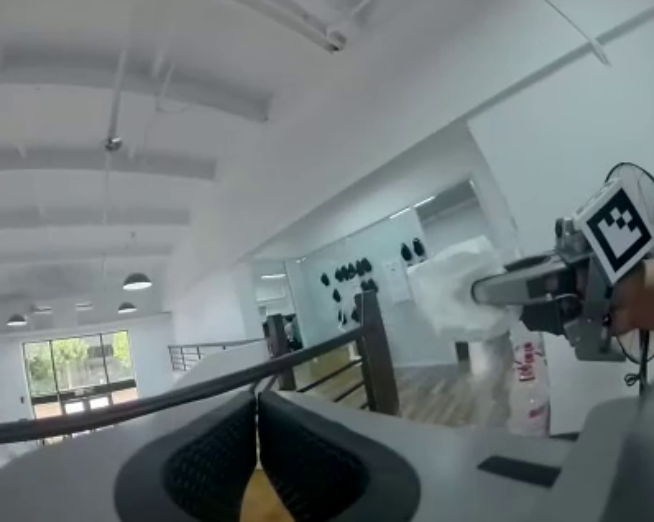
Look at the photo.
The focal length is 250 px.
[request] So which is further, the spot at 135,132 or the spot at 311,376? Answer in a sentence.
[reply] That's the spot at 311,376.
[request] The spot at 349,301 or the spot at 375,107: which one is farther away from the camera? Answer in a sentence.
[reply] It would be the spot at 349,301.
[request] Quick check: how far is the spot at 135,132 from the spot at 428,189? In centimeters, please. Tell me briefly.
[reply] Looks like 366 cm.
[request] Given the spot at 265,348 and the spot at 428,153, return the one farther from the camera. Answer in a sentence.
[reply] The spot at 265,348 is the farther one.
